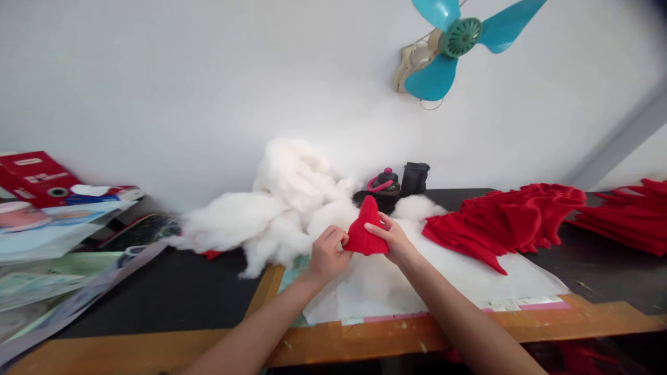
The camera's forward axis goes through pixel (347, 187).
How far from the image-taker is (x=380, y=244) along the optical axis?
0.942ft

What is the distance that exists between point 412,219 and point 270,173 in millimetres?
436

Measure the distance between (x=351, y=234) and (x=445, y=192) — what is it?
651mm

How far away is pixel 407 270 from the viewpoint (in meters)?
0.287

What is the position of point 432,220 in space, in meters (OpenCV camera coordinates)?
(0.240, 0.124, 0.467)

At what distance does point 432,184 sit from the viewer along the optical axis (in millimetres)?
732

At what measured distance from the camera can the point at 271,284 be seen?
0.334 m

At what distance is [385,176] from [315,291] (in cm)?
51.3

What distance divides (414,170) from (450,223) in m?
0.259

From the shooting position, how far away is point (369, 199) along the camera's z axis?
13.82 inches

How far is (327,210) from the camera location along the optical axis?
40.5 cm

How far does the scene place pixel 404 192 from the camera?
68.0cm

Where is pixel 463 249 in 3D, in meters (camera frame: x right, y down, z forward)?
(0.276, 0.198, 0.396)

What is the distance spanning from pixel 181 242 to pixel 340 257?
1.362 feet

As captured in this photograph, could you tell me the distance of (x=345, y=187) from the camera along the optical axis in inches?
24.71

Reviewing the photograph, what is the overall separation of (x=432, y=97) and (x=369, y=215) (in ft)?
1.243

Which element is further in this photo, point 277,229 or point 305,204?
point 305,204

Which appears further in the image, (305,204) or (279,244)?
(305,204)

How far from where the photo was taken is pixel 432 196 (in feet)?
2.532

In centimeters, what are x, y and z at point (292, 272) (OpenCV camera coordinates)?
(-12.0, 24.3, 35.6)
